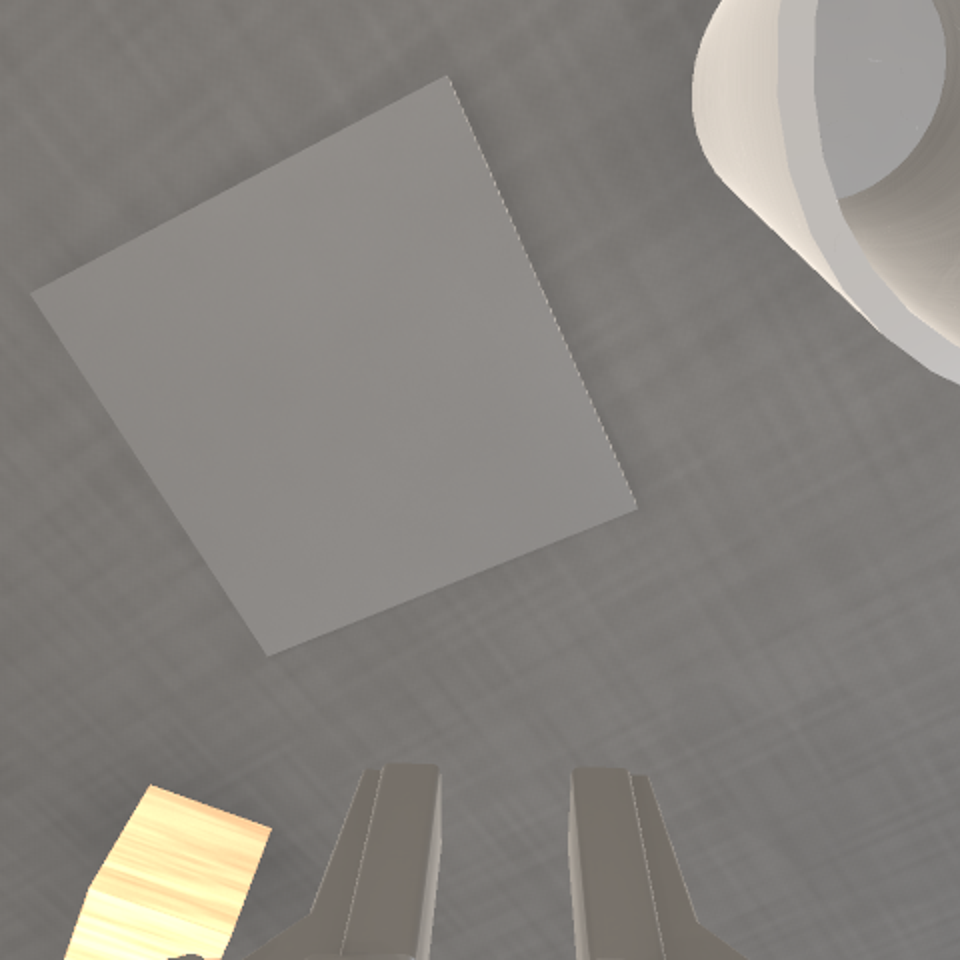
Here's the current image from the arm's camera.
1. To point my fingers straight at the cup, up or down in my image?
Up
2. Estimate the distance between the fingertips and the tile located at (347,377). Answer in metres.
0.097 metres
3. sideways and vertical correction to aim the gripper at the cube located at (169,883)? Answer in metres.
0.082 metres left; 0.078 metres down
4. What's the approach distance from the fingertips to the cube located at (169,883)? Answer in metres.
0.062 metres
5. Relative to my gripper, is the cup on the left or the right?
Right
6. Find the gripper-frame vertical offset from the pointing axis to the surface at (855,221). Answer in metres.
0.076 metres up
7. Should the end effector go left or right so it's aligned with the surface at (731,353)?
Right
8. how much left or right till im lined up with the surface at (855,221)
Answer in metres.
0.060 metres right
